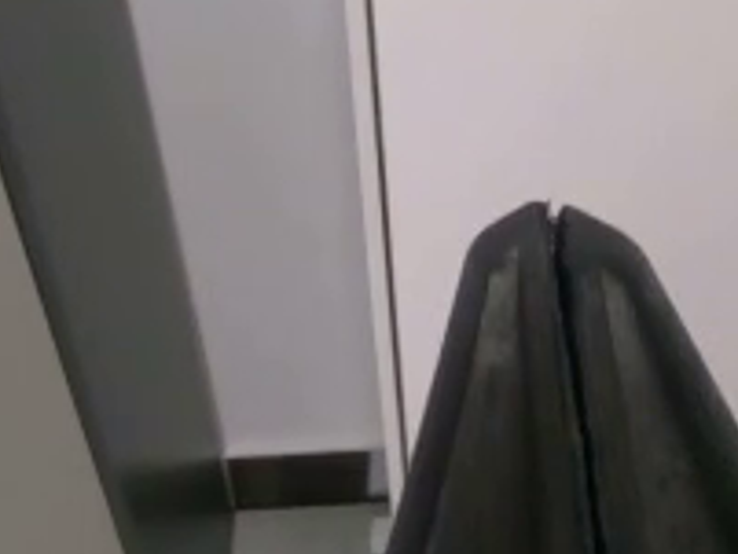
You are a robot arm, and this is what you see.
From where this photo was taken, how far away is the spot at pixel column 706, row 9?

About 0.593 meters.

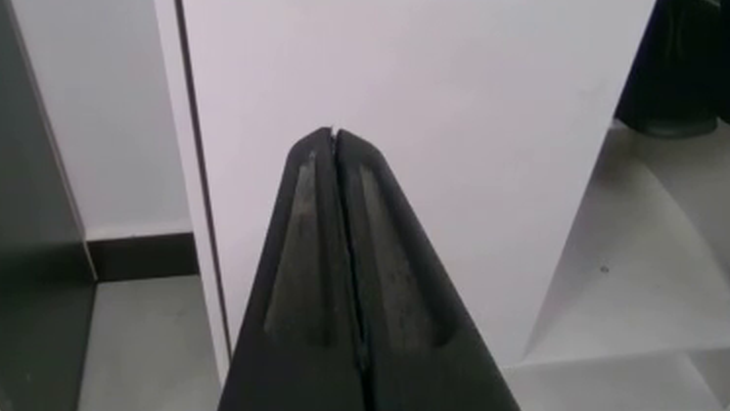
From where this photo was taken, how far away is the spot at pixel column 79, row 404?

About 0.700 meters.

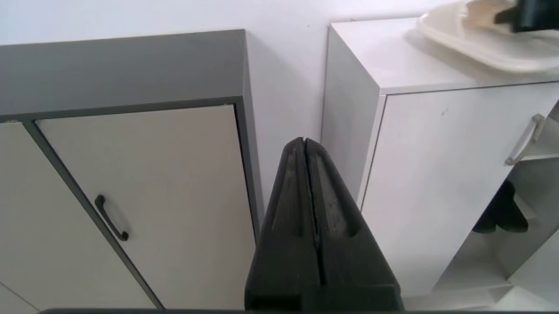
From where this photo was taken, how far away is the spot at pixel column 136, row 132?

About 0.401 meters.

